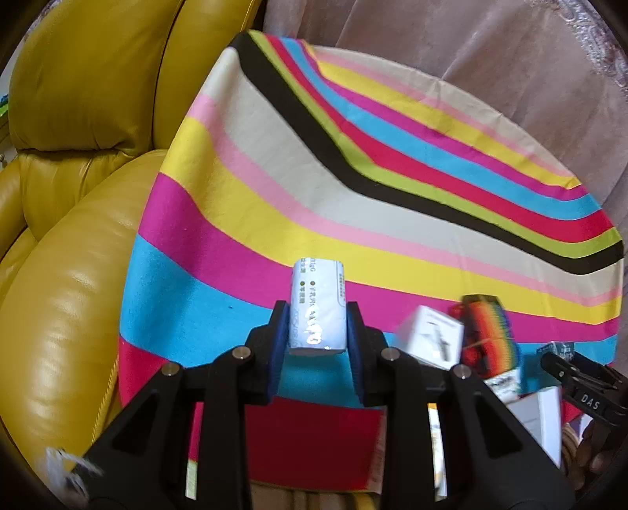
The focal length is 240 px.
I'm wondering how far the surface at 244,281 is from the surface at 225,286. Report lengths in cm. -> Somewhere around 1.6 cm.
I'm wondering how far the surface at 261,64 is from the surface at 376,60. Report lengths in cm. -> Somewhere around 31.4 cm.
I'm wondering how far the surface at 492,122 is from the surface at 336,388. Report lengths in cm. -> Somewhere around 60.4 cm.
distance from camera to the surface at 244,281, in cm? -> About 18.4 cm.
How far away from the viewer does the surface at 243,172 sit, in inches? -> About 7.6 in from the camera.
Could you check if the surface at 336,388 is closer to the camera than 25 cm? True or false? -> True
